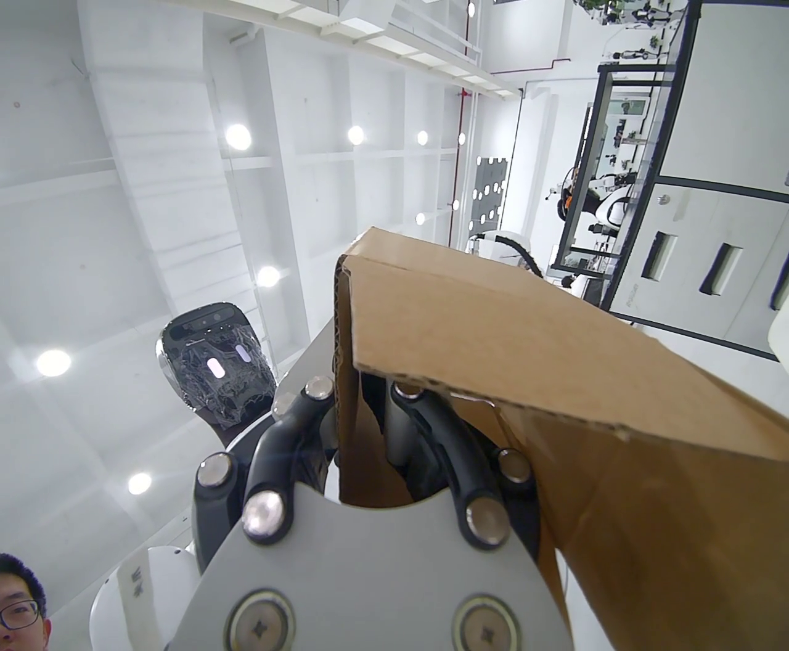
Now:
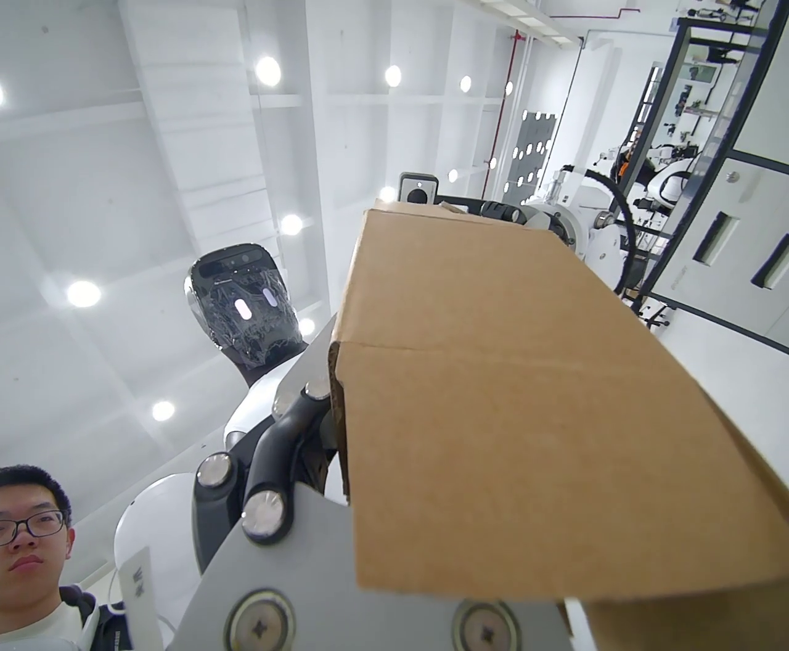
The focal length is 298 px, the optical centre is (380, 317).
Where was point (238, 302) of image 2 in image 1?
[210, 361]
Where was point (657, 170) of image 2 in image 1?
[602, 198]
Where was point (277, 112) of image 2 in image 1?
[248, 173]
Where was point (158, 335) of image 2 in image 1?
[132, 401]
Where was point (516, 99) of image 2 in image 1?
[469, 147]
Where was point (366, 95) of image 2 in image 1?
[332, 153]
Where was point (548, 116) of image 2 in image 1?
[500, 159]
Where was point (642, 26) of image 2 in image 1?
[574, 73]
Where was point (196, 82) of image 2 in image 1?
[168, 150]
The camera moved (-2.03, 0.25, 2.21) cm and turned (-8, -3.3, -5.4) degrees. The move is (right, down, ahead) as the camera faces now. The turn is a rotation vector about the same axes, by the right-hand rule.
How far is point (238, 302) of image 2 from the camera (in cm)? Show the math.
Match in image 1: (210, 361)
Lens distortion: small
Corrected for the turn = (210, 361) rotated by (8, 3.3, 5.4) degrees = (232, 304)
Parallax in x = 232 - 238 = -6 px, too small to triangulate
Depth by eye ~ 48.7 cm
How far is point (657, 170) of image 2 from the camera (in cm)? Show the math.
Match in image 1: (602, 198)
Lens distortion: too large to triangulate
Depth by eye ~ 170.1 cm
